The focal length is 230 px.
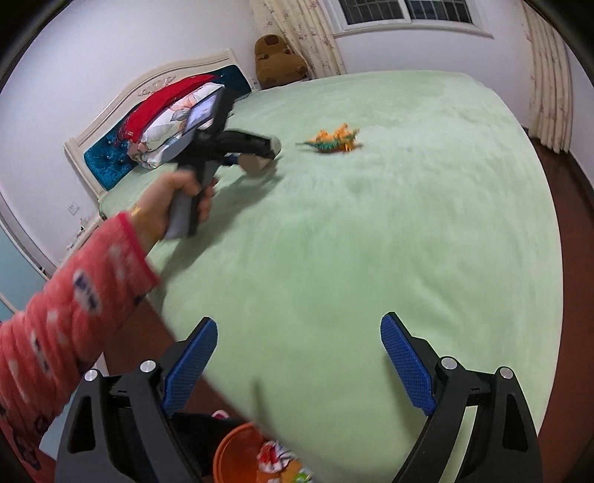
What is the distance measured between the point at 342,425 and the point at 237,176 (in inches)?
16.35

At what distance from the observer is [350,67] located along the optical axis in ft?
5.415

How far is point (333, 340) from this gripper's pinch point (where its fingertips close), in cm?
3.7

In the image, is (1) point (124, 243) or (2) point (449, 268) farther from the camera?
(1) point (124, 243)

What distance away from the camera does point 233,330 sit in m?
0.181

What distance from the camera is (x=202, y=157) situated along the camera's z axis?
239 millimetres

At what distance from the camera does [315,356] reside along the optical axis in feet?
0.480

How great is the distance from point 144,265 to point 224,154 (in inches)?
6.52

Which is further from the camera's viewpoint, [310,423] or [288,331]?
[288,331]

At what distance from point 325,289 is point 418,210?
4.73 inches

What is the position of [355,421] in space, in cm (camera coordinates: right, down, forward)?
(3.5, 10.2, 11.3)

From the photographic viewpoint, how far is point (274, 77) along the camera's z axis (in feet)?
5.706

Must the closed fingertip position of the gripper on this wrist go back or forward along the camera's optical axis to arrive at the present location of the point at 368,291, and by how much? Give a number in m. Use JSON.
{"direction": "forward", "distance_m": 0.035}

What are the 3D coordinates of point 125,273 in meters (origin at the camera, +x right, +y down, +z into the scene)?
(-0.187, 0.017, 0.193)

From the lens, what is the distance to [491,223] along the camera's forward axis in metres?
0.164

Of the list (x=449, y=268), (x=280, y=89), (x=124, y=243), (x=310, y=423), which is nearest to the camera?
(x=310, y=423)

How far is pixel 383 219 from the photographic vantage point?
0.204m

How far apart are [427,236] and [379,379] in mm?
125

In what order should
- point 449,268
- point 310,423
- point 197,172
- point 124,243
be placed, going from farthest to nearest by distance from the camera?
point 197,172
point 124,243
point 449,268
point 310,423

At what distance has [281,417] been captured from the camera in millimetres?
131

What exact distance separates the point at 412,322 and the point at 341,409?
7.6 centimetres

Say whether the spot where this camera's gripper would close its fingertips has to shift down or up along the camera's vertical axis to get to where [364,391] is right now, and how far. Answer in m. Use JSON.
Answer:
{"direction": "down", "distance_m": 0.047}

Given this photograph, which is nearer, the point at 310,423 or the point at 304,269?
the point at 310,423

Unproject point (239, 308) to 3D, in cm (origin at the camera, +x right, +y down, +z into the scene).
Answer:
(-5.3, 4.5, 19.4)

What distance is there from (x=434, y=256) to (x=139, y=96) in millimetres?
2080

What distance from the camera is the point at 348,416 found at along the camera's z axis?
0.116 metres

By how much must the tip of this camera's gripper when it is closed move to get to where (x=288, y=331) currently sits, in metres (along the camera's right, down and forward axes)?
(-0.009, 0.019, 0.035)
